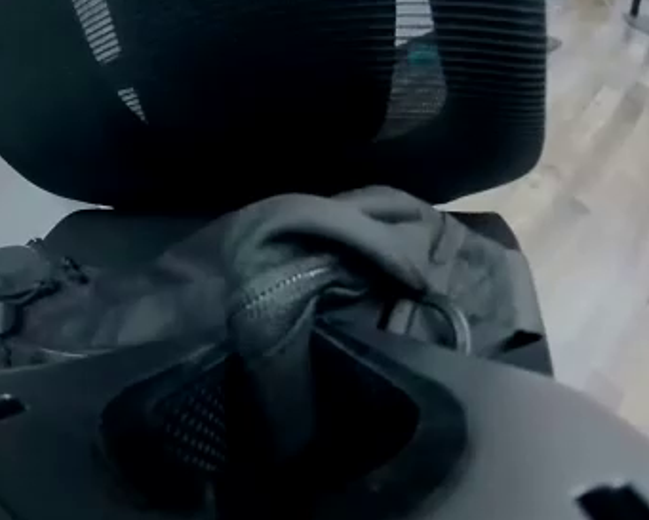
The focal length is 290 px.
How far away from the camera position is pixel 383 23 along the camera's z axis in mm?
100

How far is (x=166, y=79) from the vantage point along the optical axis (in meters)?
0.12

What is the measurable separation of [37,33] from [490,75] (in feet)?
0.91

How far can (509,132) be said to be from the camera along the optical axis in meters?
0.14

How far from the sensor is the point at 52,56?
4.20 inches

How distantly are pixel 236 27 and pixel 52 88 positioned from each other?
6.24 inches

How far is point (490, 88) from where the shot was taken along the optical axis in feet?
0.40

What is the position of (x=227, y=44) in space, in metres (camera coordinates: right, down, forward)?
(-0.047, -0.105, 0.110)

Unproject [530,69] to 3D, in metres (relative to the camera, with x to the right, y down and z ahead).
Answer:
(0.108, -0.088, 0.110)

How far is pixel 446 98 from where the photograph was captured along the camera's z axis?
5.06 inches

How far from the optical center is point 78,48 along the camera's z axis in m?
0.10

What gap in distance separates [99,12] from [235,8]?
8.4cm

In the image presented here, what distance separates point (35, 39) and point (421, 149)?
26.7 cm

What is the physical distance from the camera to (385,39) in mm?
106
